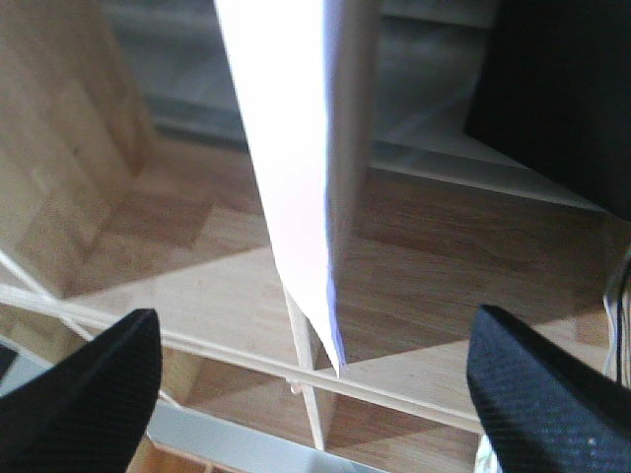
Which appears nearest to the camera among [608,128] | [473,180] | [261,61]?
[261,61]

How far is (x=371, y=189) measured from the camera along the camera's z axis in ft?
2.289

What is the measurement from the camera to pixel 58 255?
607 mm

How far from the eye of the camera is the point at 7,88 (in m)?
0.476

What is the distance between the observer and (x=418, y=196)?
2.270 ft

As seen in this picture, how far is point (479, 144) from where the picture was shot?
622 mm

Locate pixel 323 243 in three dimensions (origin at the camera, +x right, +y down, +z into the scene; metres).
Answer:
(0.004, 0.010, 0.219)

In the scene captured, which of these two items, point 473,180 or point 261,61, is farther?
point 473,180

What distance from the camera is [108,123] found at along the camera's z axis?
0.646 meters

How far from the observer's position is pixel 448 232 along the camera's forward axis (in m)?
0.657

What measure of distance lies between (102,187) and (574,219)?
0.639m

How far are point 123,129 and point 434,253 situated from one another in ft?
1.493

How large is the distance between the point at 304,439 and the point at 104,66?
2.841 feet

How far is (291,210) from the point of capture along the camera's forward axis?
18.6 cm

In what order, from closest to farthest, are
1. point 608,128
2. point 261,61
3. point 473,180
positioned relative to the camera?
point 261,61, point 608,128, point 473,180

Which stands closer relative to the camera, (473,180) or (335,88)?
(335,88)

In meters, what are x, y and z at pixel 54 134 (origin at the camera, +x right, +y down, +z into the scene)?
(-0.294, -0.097, 0.554)

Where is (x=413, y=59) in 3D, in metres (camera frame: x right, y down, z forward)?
(0.114, -0.188, 0.570)

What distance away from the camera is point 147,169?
2.406ft

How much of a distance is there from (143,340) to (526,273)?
601 millimetres

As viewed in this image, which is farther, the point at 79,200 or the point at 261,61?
the point at 79,200

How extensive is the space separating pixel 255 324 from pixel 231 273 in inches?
3.10

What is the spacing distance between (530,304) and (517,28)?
0.323m
